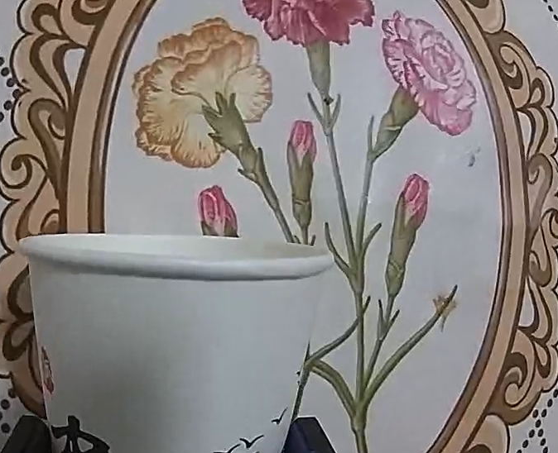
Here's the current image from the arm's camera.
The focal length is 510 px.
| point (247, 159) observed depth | 16.4 cm |
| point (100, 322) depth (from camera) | 7.5 cm |
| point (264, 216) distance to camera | 16.3 cm |
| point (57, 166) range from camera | 15.0 cm |
